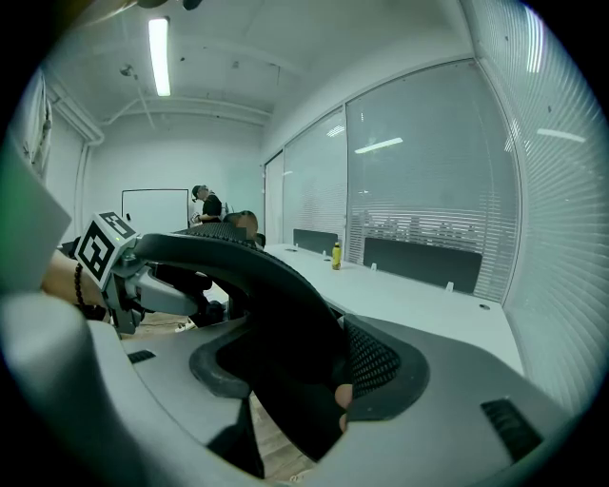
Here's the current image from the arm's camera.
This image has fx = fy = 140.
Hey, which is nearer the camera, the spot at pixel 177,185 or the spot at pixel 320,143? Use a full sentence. Of the spot at pixel 177,185 and the spot at pixel 320,143, nearest the camera position is the spot at pixel 320,143.
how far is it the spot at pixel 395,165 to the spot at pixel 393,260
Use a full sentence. The 3D distance between the spot at pixel 395,165 and the spot at pixel 393,260 comes to 70cm.
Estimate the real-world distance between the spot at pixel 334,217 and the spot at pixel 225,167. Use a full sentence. Between the spot at pixel 334,217 and the spot at pixel 225,167, the distance is 260cm.
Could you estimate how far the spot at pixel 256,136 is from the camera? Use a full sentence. The distance from the camera to the spot at pixel 256,136 comes out to 279cm.
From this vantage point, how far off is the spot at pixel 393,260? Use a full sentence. The picture puts the spot at pixel 393,260 at a depth of 95cm.
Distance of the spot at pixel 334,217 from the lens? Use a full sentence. Looking through the camera, the spot at pixel 334,217 is about 142cm away.
